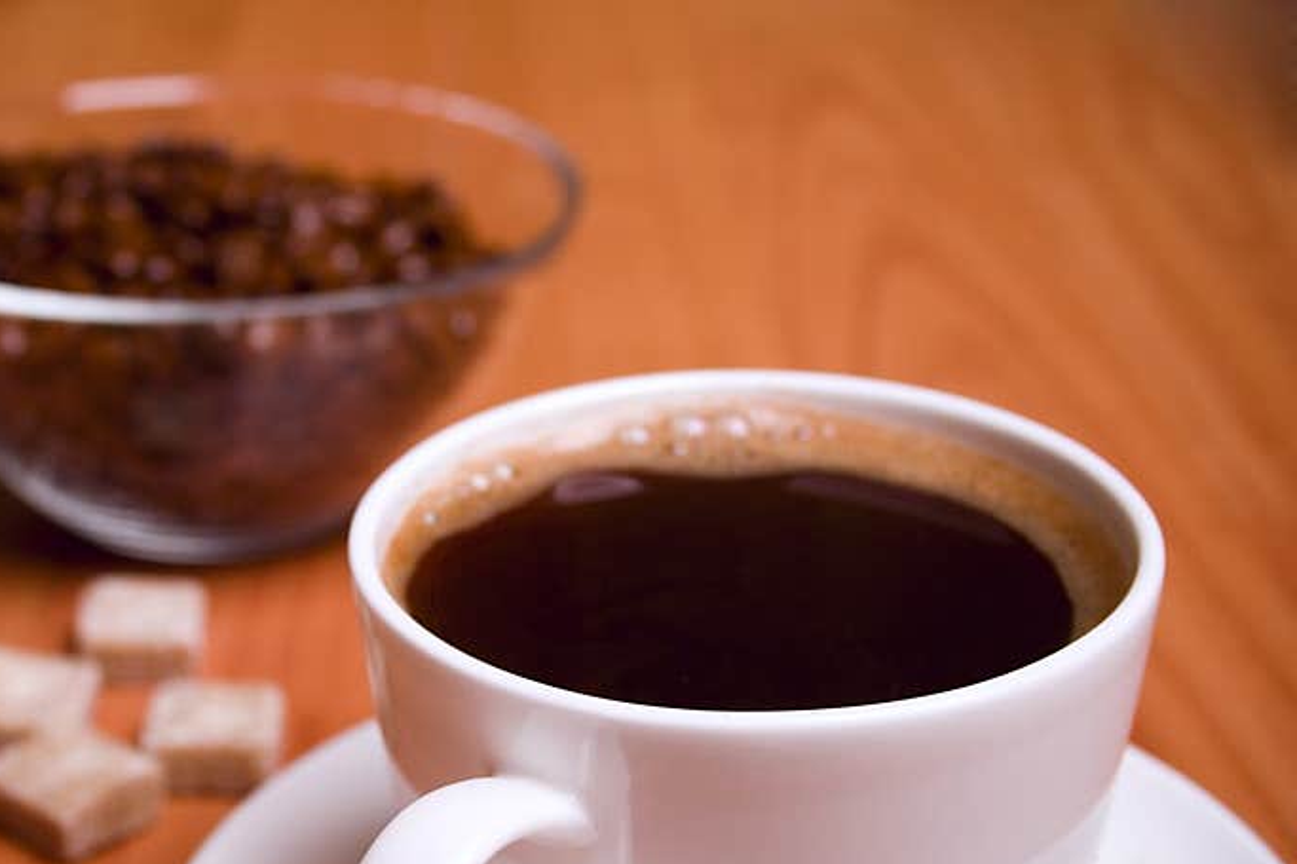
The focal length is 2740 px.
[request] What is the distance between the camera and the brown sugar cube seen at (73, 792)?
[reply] 38.0 centimetres
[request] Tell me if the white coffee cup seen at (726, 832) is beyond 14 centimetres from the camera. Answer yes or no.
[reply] yes
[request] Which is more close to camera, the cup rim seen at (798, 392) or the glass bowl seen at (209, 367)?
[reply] the cup rim
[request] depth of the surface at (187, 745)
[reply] 39.3 centimetres
